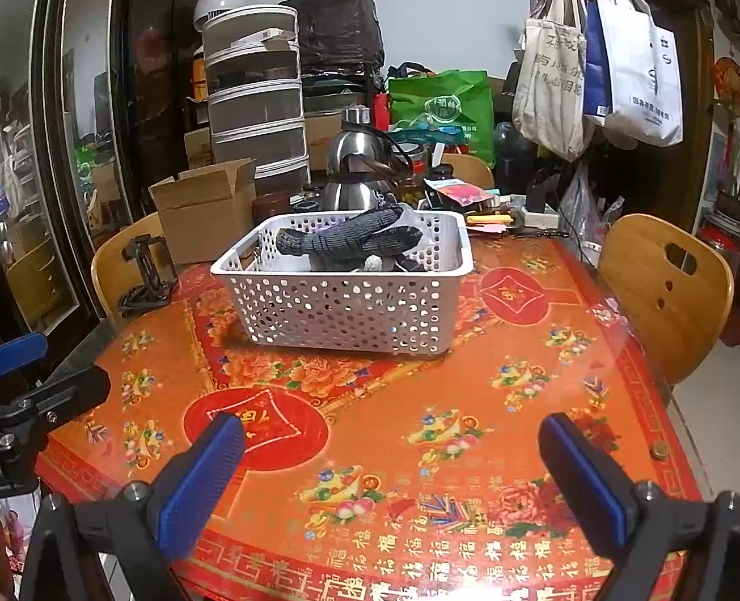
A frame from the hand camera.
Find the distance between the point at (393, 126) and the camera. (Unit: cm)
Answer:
About 117.0 centimetres.
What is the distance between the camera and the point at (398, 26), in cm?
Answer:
That's 119.6 centimetres.
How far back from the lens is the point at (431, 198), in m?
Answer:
0.759 metres, roughly.
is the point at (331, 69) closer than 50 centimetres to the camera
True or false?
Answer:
false
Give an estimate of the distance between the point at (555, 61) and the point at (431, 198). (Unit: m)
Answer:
I get 0.538 metres.
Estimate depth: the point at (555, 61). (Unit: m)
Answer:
Roughly 0.659 metres from the viewpoint.
